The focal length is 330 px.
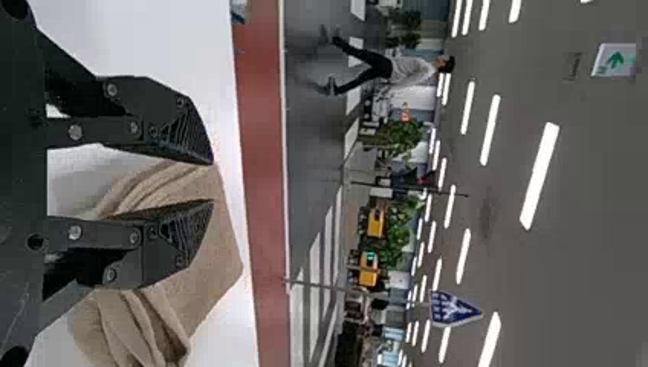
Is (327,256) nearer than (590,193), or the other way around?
(590,193)

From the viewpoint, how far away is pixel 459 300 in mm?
3332

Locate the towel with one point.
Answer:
(211, 266)

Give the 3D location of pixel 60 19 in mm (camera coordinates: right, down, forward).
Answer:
(-189, -117, 235)

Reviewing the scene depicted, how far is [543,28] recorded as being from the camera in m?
4.174

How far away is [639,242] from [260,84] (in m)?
2.916

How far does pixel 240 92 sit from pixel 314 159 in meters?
2.305

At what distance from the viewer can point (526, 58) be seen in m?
4.663

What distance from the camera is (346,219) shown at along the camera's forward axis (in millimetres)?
7805

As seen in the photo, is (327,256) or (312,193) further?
(327,256)

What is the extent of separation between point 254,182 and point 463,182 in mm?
6406

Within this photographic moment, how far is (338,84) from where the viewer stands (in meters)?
5.663

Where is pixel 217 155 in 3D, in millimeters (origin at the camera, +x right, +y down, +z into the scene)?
(-151, -38, 468)

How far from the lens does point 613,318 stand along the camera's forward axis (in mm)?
2416

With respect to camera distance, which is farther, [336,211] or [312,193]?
[336,211]

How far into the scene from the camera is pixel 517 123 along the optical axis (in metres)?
4.815

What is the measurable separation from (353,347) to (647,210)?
816.9cm

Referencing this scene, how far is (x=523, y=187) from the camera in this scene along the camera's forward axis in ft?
14.161
